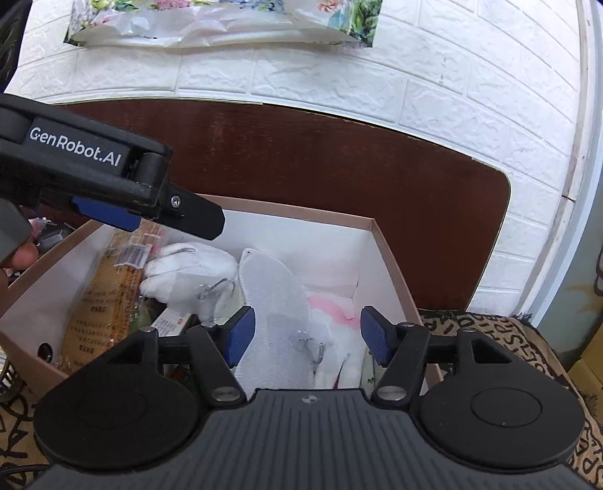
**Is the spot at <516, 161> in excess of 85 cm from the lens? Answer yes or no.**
no

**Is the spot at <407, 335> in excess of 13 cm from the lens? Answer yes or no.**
no

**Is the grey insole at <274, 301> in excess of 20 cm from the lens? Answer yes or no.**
yes

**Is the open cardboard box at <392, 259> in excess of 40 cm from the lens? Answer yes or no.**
no

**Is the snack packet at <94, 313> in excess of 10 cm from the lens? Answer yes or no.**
yes

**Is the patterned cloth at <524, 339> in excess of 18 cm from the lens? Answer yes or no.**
yes

